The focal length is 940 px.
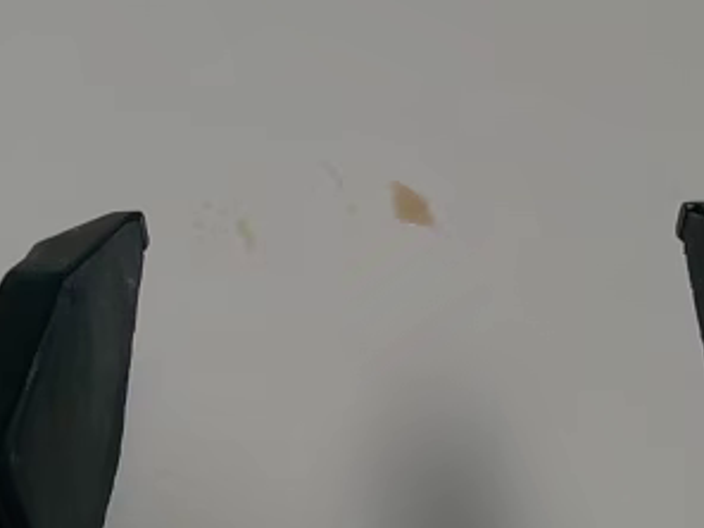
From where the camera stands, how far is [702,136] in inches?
11.35

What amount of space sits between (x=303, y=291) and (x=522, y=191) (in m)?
0.073

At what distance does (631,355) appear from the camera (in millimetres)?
231

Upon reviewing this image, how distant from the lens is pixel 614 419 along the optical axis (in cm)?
21.8

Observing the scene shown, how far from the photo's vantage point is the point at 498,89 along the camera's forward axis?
28.8 cm

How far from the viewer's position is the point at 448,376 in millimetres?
219

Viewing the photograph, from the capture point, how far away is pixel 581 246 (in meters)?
0.252

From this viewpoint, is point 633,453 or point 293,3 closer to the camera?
point 633,453

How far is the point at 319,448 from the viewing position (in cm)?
20.3

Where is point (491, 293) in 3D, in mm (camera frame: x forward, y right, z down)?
(237, 35, 7)

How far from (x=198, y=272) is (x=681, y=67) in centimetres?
18.1

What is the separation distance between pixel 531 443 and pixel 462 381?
2.1 cm

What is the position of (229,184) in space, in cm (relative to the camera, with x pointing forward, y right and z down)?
(24.7, -3.2, -2.1)

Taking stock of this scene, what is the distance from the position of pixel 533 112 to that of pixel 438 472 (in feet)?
0.415

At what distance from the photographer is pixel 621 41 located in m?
0.314

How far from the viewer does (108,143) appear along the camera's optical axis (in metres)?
0.248

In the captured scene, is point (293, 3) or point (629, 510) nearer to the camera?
point (629, 510)

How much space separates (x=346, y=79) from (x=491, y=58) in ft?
0.166

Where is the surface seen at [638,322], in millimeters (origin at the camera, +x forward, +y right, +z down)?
(238, 72, 14)

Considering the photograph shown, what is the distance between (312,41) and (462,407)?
0.132 m
